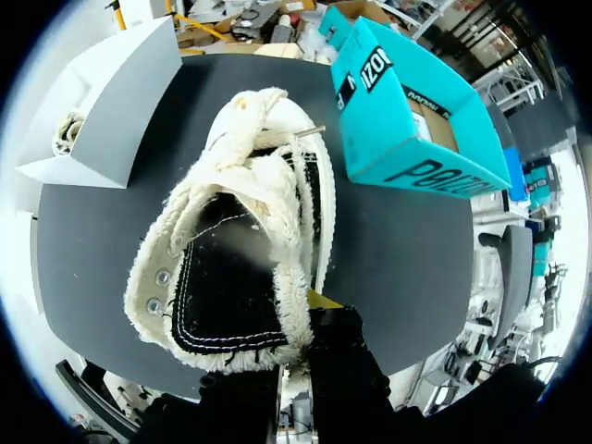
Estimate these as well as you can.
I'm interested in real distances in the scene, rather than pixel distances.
Q1. Between the point at [450, 249] and the point at [328, 130], how far is it?
A1. roughly 37.5 cm

Q2. Report the depth value at the point at [192, 69].
A2. roughly 27.1 cm

Q3. What's the distance from my viewpoint to the point at [337, 250]?
A3. roughly 28.4 cm

Q4. Report the point-to-point distance between the point at [337, 250] and the point at [192, 69].
A4. roughly 44.7 cm

Q5. Relative to the camera, is the point at [154, 154] farther off than the point at [328, 130]? Return a boolean.
A5. false

